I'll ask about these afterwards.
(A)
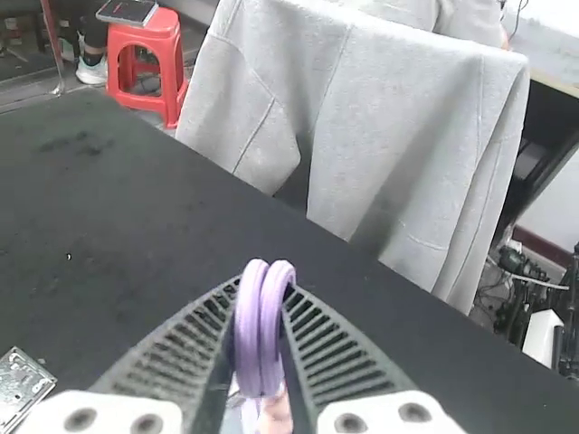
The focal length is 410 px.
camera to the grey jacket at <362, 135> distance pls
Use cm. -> 66.2 cm.
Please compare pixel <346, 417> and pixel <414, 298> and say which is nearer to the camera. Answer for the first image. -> Pixel <346, 417>.
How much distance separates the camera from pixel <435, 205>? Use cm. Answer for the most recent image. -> 70.4 cm.
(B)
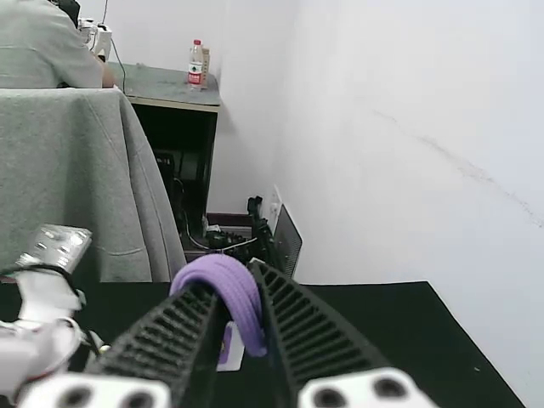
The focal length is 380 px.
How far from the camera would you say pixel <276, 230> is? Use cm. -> 163.0 cm.
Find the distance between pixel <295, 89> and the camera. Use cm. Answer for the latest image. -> 153.4 cm.
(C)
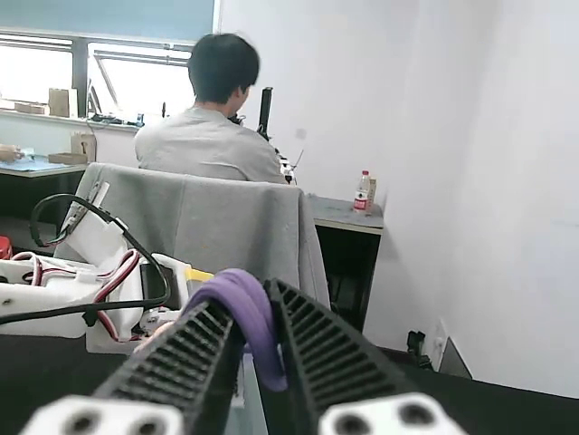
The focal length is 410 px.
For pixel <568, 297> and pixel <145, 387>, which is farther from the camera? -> Pixel <568, 297>.
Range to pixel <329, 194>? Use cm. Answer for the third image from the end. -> 73.5 cm.
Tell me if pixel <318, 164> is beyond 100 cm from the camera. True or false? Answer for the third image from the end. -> False.
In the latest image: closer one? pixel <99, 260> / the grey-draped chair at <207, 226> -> Pixel <99, 260>.
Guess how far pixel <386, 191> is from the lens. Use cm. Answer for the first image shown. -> 76.5 cm.
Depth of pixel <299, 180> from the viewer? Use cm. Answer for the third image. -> 218.6 cm.
